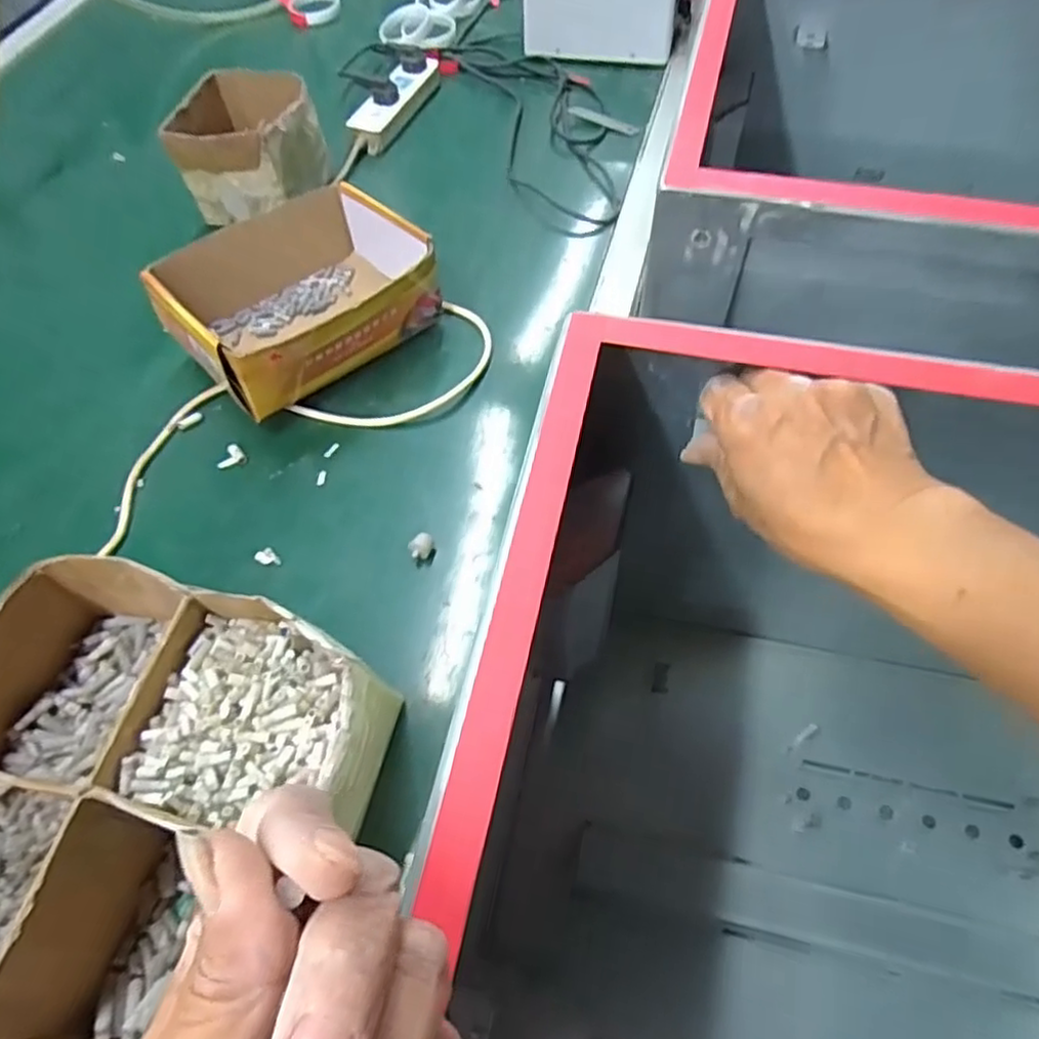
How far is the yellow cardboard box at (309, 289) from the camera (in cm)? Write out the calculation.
Edges: (189, 355), (423, 230)
True span ≈ 27.4 cm
Span in the image = √((423 − 189)² + (355 − 230)²) = 265 px
Focal length ≈ 700 px
Depth = focal length × true span ÷ span in the image = 700 × 27.4 ÷ 265 = 72.4 cm
